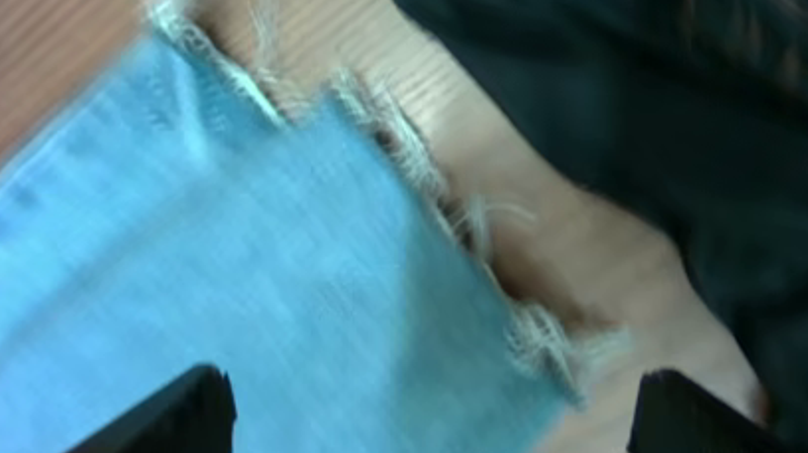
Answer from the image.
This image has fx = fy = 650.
Fingers up or down in cam image for the dark garment located at (690, 44): up
forward gap from fingertips along the approach axis to the dark garment located at (690, 44) (inches): 3.1
the dark garment located at (690, 44) sideways distance from gripper (inches; count right as positive): 2.4
